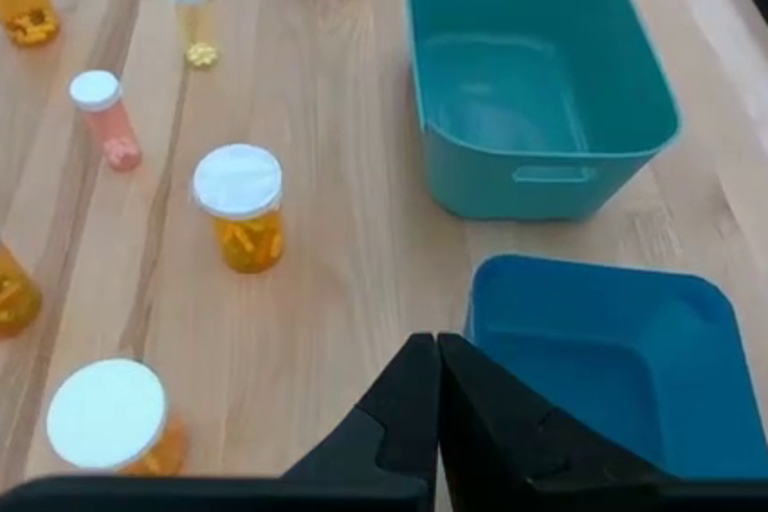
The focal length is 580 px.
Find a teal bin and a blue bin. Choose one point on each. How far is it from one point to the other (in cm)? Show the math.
Teal bin: at (547, 109), depth ≈ 42.7 cm
Blue bin: at (612, 336), depth ≈ 32.7 cm
Difference across the image ≈ 15.3 cm
Depth difference = 42.7 − 32.7 = 10.0 cm
Distance = √(difference across the image² + depth difference²) = √(15.3² + 10.0²) = 18.3 cm
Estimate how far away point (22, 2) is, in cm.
40.4
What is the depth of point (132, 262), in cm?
34.0
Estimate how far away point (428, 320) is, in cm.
33.4
